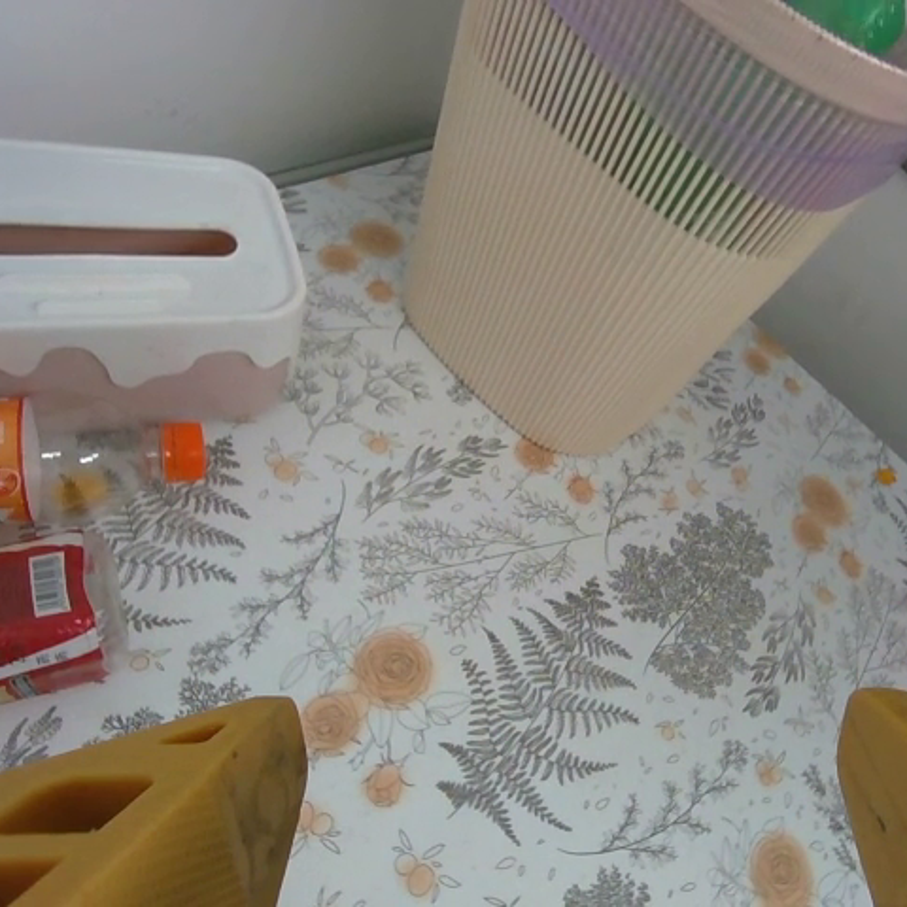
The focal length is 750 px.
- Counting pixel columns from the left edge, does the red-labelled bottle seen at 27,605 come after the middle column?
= no
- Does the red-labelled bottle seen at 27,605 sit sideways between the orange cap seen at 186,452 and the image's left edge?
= yes
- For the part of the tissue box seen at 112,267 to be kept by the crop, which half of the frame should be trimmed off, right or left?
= right
